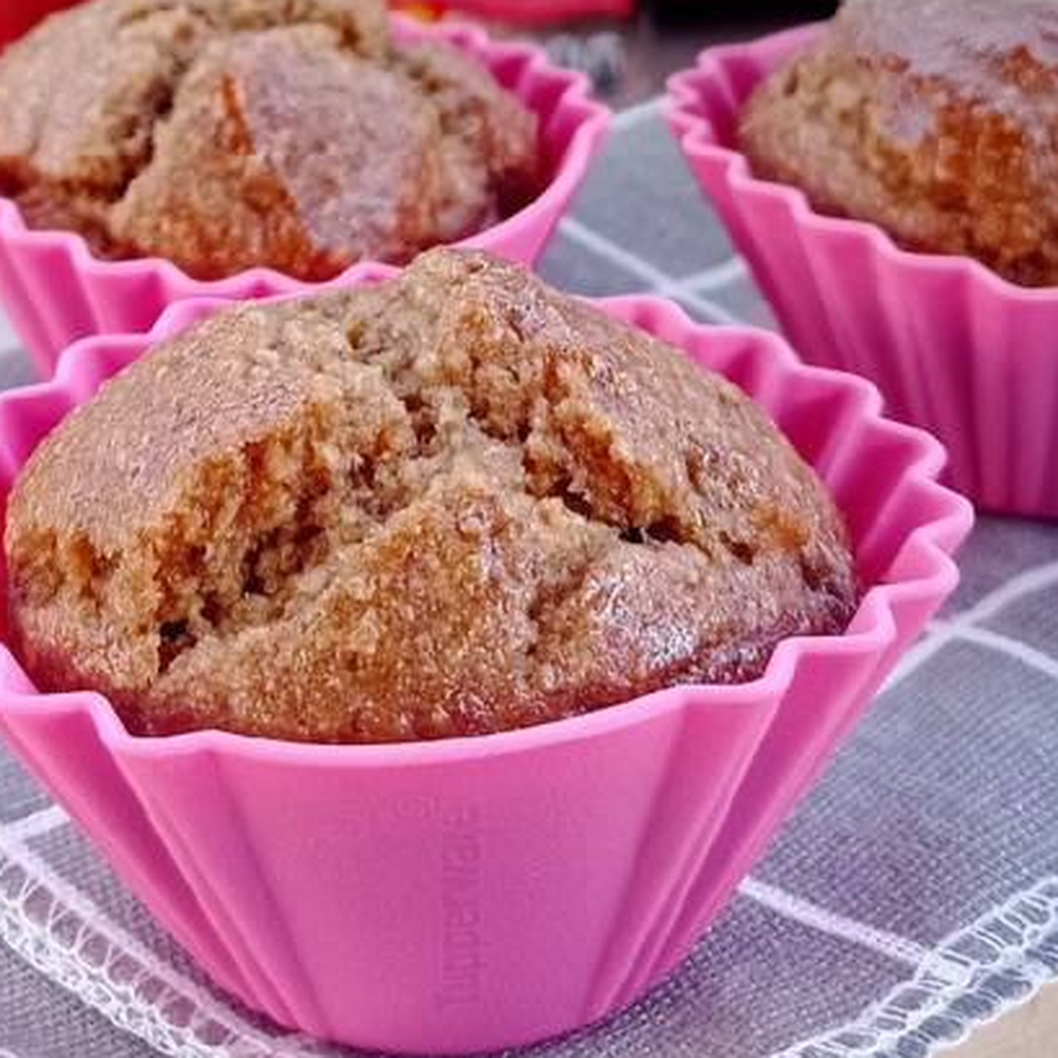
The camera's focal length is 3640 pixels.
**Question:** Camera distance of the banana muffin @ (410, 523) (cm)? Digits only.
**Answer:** 25.7

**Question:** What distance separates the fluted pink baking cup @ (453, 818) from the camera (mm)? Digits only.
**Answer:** 248

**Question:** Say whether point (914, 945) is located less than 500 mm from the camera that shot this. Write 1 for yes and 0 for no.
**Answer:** 1

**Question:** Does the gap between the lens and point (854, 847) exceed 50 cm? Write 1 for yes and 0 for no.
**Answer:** 0

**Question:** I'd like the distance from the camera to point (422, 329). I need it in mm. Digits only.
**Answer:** 273

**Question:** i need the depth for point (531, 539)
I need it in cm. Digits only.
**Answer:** 25.9

